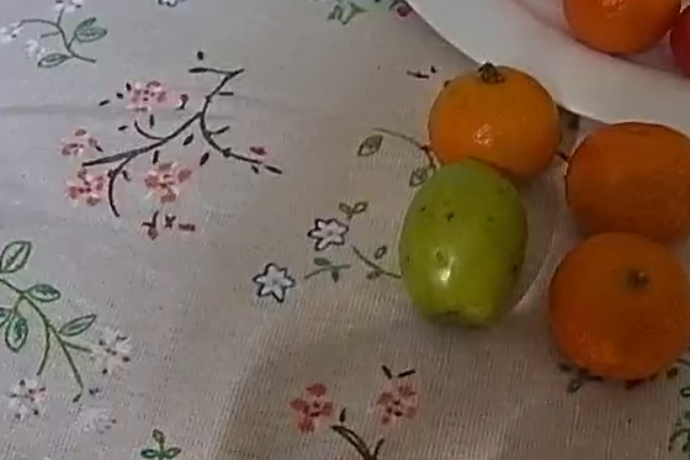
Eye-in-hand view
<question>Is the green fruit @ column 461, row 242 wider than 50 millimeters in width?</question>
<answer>No</answer>
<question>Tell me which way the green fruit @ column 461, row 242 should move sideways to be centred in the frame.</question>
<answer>Left</answer>
